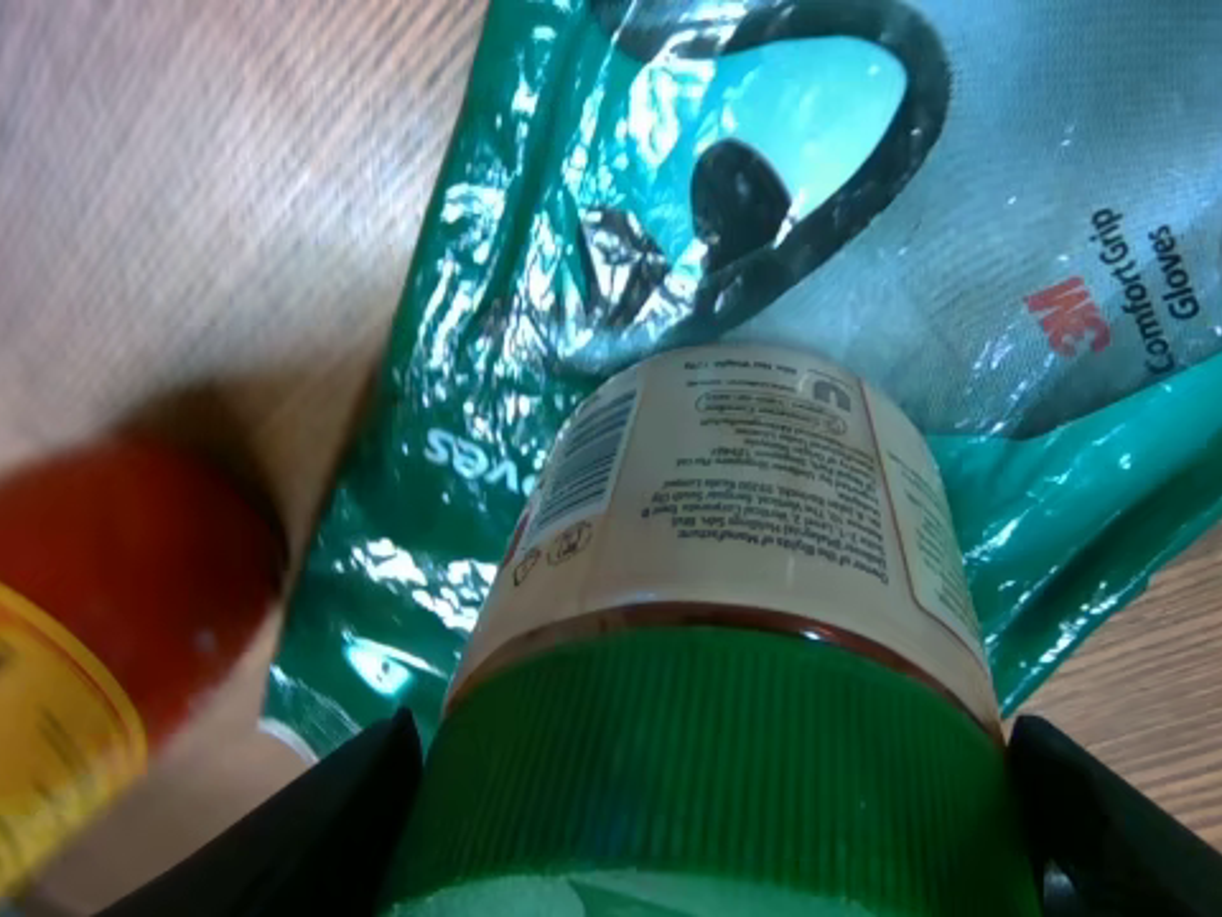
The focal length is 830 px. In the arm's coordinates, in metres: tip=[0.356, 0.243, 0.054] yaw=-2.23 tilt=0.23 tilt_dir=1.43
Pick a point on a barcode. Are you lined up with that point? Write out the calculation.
Barcode: pixel (591, 454)
Where the gripper would land: (785, 468)
Gap right in the picture ≈ -0.019 m
Gap up in the picture ≈ 0.026 m
Picture right, in the arm's axes = (cos(yaw), sin(yaw)) = (cos(-2.23), sin(-2.23)) = (-0.612, -0.790)
Picture up, in the arm's axes = (-sin(yaw), cos(yaw)) = (0.790, -0.612)
Move = gap right · picture right + gap up · picture up = -0.019 · (-0.612, -0.790) + 0.026 · (0.790, -0.612) = (0.032, -0.001) m
Goal = tip + move = (0.356, 0.243) + (0.032, -0.001) = (0.388, 0.242) m
Distance to move = √(0.032² + (-0.001)²) = 0.032 m
Lined up (within 0.02 m)? 0.032 ≥ 0.02, so no
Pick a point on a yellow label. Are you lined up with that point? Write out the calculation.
Yellow label: pixel (24, 737)
Where the gripper would land: (785, 468)
Gap right in the picture ≈ -0.113 m
Gap up in the picture ≈ -0.028 m
Picture right, in the arm's axes = (cos(yaw), sin(yaw)) = (cos(-2.23), sin(-2.23)) = (-0.612, -0.790)
Picture up, in the arm's axes = (-sin(yaw), cos(yaw)) = (0.790, -0.612)
Move = gap right · picture right + gap up · picture up = -0.113 · (-0.612, -0.790) + (-0.028) · (0.790, -0.612) = (0.047, 0.106) m
Goal = tip + move = (0.356, 0.243) + (0.047, 0.106) = (0.403, 0.349) m
Distance to move = √(0.047² + 0.106²) = 0.116 m
Lined up (within 0.02 m)? 0.116 ≥ 0.02, so no
